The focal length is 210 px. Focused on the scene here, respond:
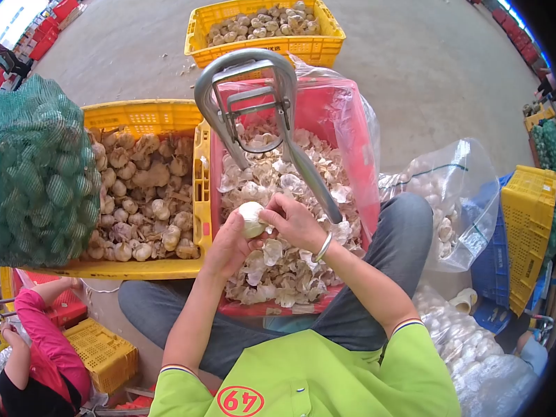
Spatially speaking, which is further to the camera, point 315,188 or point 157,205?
point 157,205

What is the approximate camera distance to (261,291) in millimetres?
436

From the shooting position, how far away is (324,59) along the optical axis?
69.1cm

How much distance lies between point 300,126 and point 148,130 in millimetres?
457

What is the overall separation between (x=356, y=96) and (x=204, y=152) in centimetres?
44.2

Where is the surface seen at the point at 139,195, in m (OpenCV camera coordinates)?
(-0.417, -0.041, 0.549)

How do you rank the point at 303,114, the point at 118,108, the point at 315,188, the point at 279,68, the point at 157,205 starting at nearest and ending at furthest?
the point at 279,68 < the point at 315,188 < the point at 118,108 < the point at 157,205 < the point at 303,114

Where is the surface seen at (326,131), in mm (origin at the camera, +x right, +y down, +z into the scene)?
(151, -230, 606)

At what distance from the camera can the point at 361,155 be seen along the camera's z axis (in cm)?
50.9

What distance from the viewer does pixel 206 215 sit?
40.8cm

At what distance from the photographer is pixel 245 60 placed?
18.1 cm

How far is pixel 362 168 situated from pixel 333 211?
0.764ft

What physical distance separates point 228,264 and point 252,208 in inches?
4.15

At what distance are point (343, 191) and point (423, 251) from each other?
28.0cm

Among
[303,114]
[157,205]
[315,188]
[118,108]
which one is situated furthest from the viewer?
[303,114]

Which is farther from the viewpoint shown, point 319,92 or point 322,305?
point 319,92

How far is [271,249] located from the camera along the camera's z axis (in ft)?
1.509

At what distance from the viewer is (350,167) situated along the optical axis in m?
0.545

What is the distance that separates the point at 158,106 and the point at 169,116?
5.4 cm

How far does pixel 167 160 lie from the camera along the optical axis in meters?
0.570

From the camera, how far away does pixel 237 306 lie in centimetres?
46.4

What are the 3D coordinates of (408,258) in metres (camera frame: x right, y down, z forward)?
(0.230, 0.086, 0.318)
